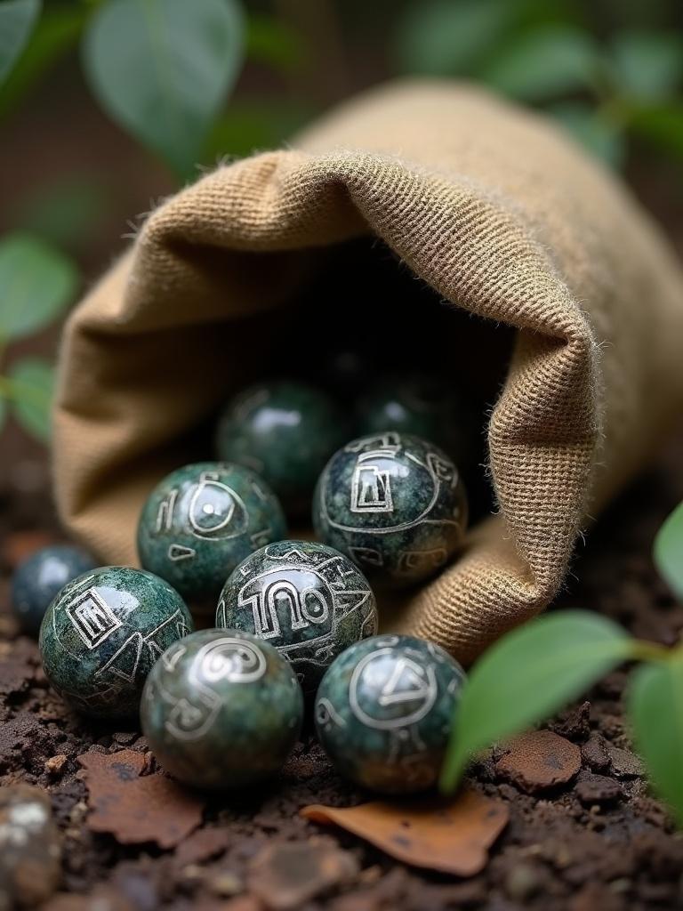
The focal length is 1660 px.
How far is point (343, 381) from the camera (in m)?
0.294
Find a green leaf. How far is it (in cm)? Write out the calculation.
Pixel: (530, 680)
Edges: (441, 780), (608, 619)
Apparent size = √((608 - 441)² + (780 - 619)²) = 232 px
True size ≈ 2.7 cm
Distance = focal length · true size / apparent size = 1660 · 2.7 / 232 = 19.3 cm
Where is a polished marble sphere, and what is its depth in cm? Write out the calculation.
Pixel: (222, 710)
Edges: (148, 738), (295, 679)
Apparent size = √((295 - 148)² + (738 - 679)²) = 158 px
True size ≈ 2.0 cm
Distance = focal length · true size / apparent size = 1660 · 2.0 / 158 = 21.0 cm
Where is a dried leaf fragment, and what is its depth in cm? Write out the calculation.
Pixel: (424, 828)
Edges: (302, 815), (499, 834)
Apparent size = √((499 - 302)² + (834 - 815)²) = 198 px
True size ≈ 2.5 cm
Distance = focal length · true size / apparent size = 1660 · 2.5 / 198 = 21.0 cm
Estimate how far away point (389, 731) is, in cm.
21.1
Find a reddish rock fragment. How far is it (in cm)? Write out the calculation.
Pixel: (138, 801)
Edges: (78, 761), (193, 830)
Apparent size = √((193 - 78)² + (830 - 761)²) = 134 px
True size ≈ 1.8 cm
Distance = focal length · true size / apparent size = 1660 · 1.8 / 134 = 22.3 cm
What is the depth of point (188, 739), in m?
0.211
